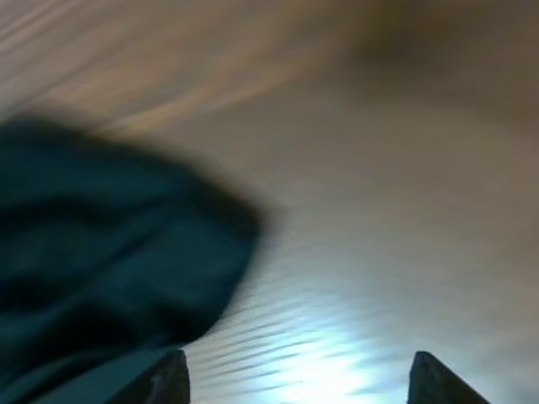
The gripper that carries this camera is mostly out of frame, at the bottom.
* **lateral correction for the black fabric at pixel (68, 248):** left
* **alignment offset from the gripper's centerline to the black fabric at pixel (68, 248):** 0.134 m to the left, 0.041 m down
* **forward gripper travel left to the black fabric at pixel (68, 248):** 0.146 m
